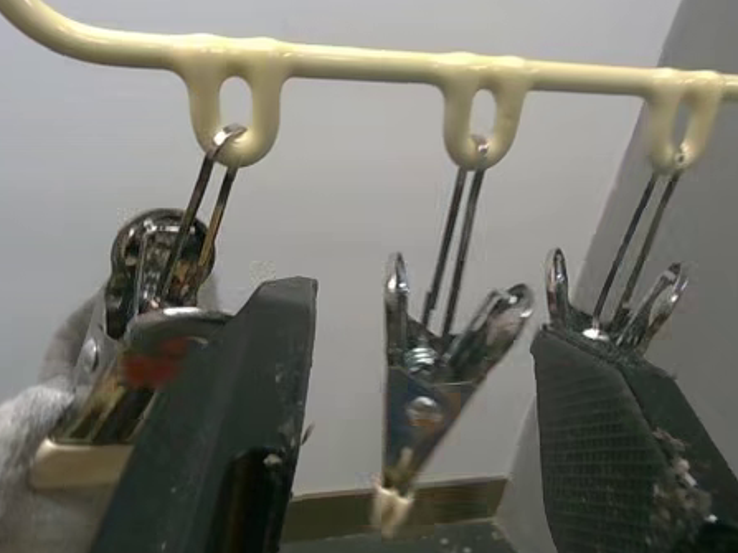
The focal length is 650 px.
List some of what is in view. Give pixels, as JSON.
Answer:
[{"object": "end clip", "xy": [159, 321]}]

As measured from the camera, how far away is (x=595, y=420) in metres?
0.080

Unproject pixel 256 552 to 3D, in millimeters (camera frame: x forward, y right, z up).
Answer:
(66, -11, -28)

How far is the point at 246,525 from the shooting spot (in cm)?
6.5

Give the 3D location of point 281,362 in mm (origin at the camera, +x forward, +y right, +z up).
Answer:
(76, -10, -10)

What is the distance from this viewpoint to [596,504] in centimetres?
7.5

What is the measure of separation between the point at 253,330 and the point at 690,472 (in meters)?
0.051

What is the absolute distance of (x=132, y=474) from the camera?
0.209 feet

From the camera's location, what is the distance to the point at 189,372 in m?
0.076

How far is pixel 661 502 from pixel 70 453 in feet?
0.431

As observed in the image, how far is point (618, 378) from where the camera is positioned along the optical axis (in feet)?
0.255

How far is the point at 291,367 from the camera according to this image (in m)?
0.076

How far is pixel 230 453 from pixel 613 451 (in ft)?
0.142

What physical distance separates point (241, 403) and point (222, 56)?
0.094 metres

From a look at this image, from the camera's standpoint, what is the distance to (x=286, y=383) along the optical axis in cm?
7.3
